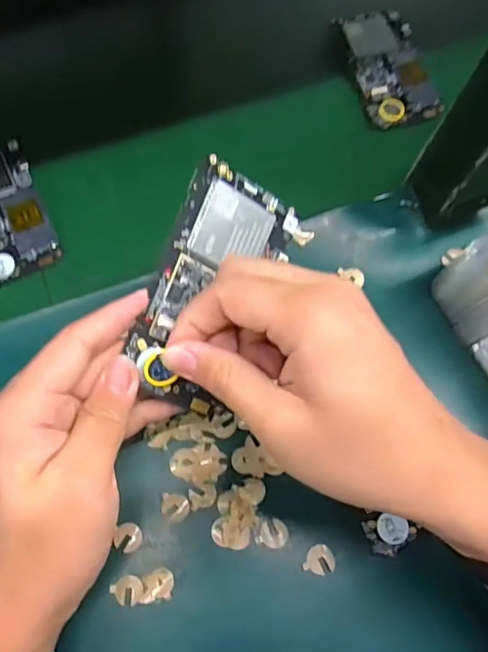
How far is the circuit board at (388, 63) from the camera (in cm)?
43.3
